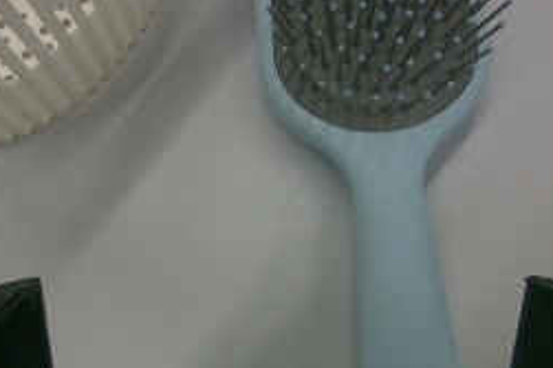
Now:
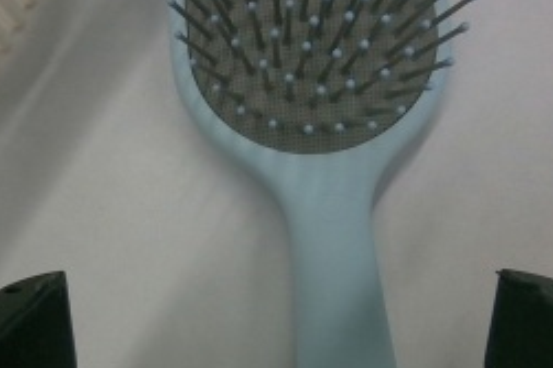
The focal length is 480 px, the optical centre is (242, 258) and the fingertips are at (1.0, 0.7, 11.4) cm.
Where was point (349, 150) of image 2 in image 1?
[405, 130]
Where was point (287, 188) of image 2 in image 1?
[352, 165]
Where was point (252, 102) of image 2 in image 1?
[325, 85]
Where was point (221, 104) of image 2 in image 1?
[300, 88]
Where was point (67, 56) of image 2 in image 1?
[168, 69]
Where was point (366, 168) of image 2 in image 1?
[420, 148]
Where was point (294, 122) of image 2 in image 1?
[359, 102]
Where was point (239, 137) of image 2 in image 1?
[312, 118]
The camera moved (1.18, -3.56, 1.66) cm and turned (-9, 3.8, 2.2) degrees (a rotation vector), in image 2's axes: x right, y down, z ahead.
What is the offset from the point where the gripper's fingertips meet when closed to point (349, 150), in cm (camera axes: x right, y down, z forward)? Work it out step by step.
Same point in image 1: (405, 130)
Lens distortion: small
Corrected for the turn = (405, 130) rotated by (9, -3.8, -2.2) degrees = (372, 43)
Disparity in y = 43 - 150 = -107 px
Pixels from centre = 43 - 258 = -215 px
Depth = (focal length * move down - pixels from centre * move ahead) / disparity = (480 * (-3.56) - (-215) * 1.66) / (-107) = (-1708.8 - (-356.9)) / (-107) = -1351.9 / (-107) = 12.6 cm
Right of the camera = (x - centre x) * depth / focal length = (349 - 242) * 12.6 / 480 = 2.8 cm
Down from the camera = (y - centre y) * depth / focal length = (150 - 258) * 12.6 / 480 = -2.8 cm
Offset = (right, down, depth) - fingertips = (2.8, -2.8, 12.6) - (1.0, 0.7, 11.4) = (1.8, -3.5, 1.2) cm
Between the fingers? no
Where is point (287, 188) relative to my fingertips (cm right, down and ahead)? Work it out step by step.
Same point in image 1: (352, 165)
Lens distortion: small
Corrected for the turn = (352, 165) rotated by (9, -3.8, -2.2) degrees = (318, 82)
Disparity in y = 82 - 188 = -106 px
Pixels from centre = 82 - 258 = -176 px
Depth = (focal length * move down - pixels from centre * move ahead) / disparity = (480 * (-3.56) - (-176) * 1.66) / (-106) = (-1708.8 - (-292.16)) / (-106) = -1416.64 / (-106) = 13.4 cm
Right of the camera = (x - centre x) * depth / focal length = (287 - 242) * 13.4 / 480 = 1.3 cm
Down from the camera = (y - centre y) * depth / focal length = (188 - 258) * 13.4 / 480 = -2.0 cm
Offset = (right, down, depth) - fingertips = (1.3, -2.0, 13.4) - (1.0, 0.7, 11.4) = (0.3, -2.7, 2.0) cm
Between the fingers? no
